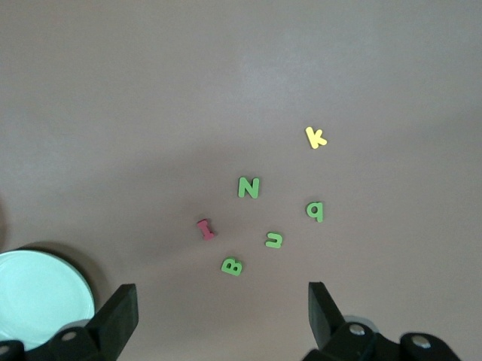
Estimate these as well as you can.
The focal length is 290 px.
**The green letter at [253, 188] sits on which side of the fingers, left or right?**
right

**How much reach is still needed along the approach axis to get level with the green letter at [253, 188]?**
284 millimetres

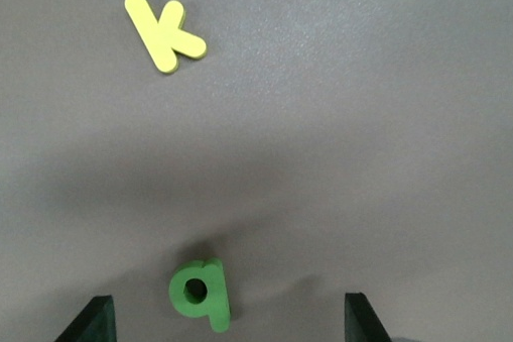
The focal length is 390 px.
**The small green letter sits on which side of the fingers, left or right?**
left

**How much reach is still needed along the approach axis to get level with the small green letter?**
10 millimetres

